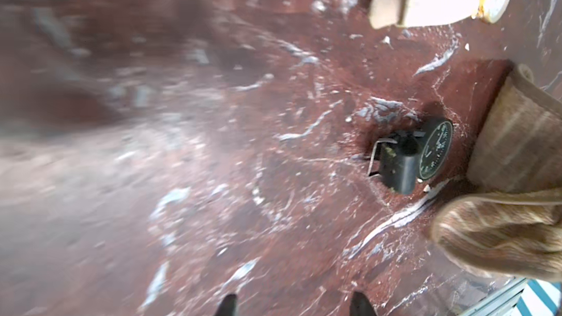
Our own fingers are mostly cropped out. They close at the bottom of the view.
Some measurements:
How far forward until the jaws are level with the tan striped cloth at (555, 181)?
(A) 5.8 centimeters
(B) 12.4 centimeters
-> B
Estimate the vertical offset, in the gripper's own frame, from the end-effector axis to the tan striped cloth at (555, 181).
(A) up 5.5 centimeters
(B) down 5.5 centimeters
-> B
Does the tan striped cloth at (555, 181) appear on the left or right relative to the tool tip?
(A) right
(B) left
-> A
